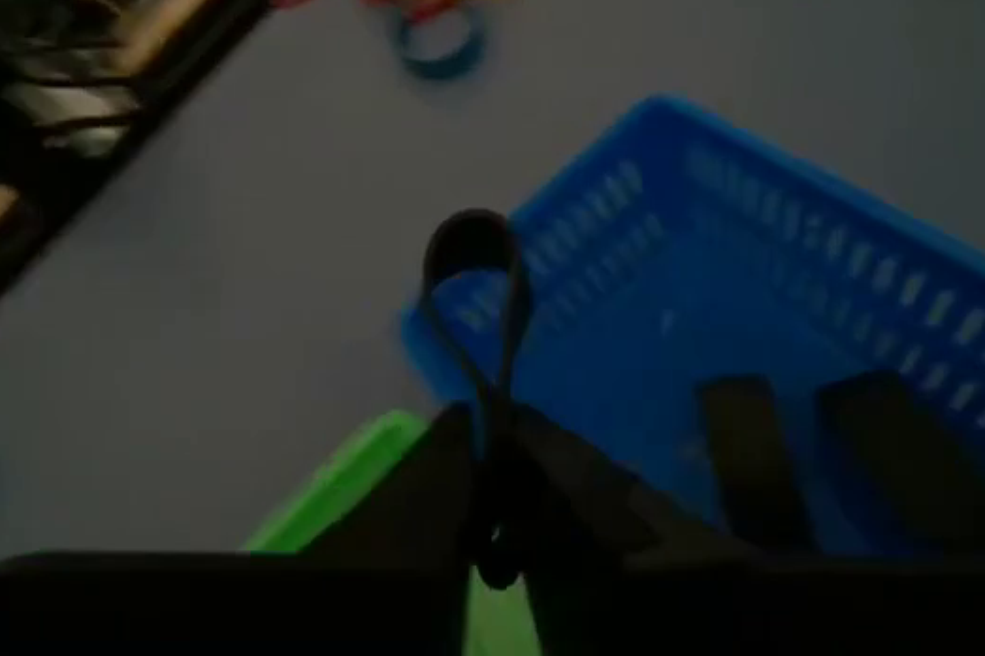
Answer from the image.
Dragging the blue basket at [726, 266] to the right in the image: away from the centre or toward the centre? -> Away from the centre.
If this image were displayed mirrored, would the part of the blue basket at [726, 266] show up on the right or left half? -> Left.
